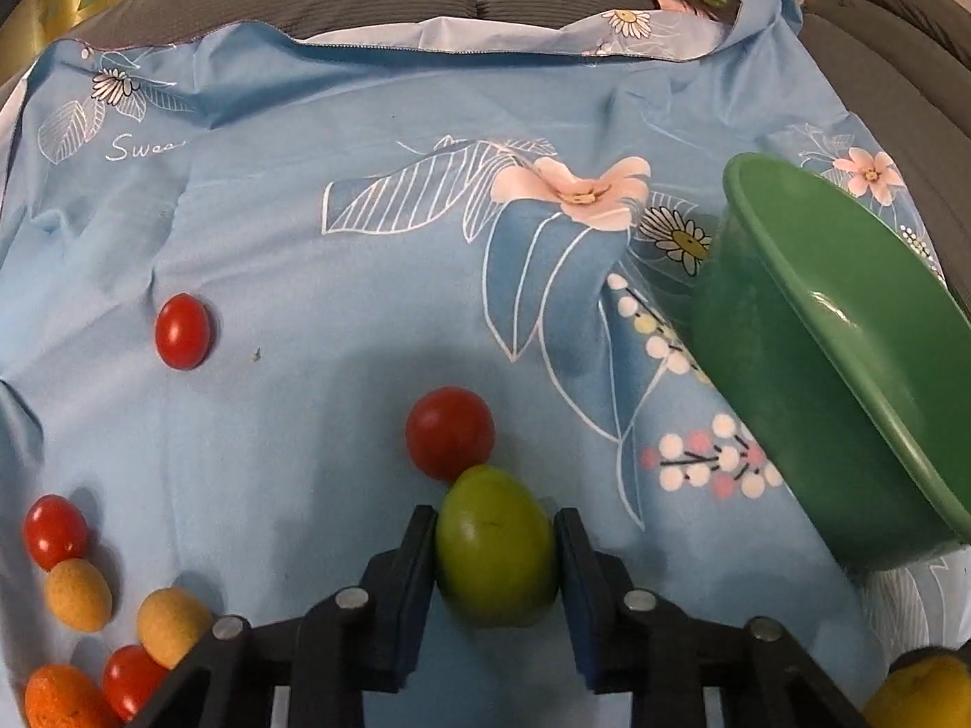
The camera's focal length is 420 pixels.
Prompt: Vertically in the frame, which direction is the green fruit seen at column 494, row 540 from the blue flowered cloth seen at column 487, row 207: down or up?
Response: Down.

Prompt: As the image shows it, is the green bowl seen at column 851, row 362 left or right of the green fruit seen at column 494, row 540?
Response: Right.

Prompt: Taking the green bowl seen at column 851, row 362 as the fixed target, in which direction, right or left, must the blue flowered cloth seen at column 487, row 207 travel within the frame?
Response: Right.

Prompt: To bring the green bowl seen at column 851, row 362 over to the blue flowered cloth seen at column 487, row 207, does the robot need to move it down or up in the image?
Response: Up.

